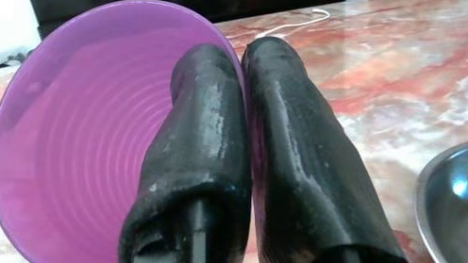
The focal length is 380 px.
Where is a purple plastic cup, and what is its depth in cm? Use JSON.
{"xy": [85, 106], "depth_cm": 11.7}
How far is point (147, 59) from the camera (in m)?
0.121
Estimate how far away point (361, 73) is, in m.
0.510
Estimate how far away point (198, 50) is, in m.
0.090
